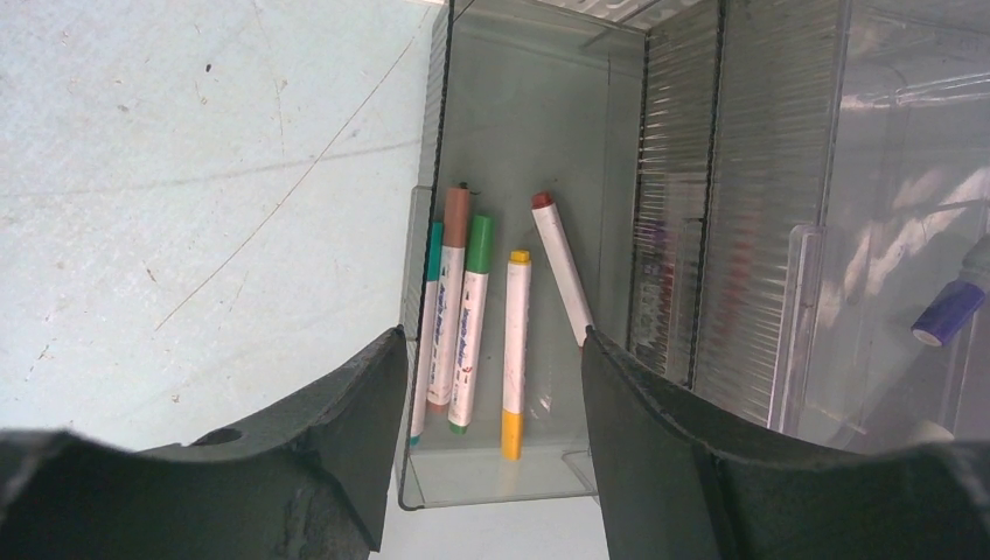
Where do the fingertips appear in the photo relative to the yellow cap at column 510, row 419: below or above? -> above
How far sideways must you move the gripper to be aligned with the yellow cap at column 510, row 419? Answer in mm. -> 8 right
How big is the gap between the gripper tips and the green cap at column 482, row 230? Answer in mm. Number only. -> 124
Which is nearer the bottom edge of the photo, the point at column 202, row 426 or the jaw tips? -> the point at column 202, row 426
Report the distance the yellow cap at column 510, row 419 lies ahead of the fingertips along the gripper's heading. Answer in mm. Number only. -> 41
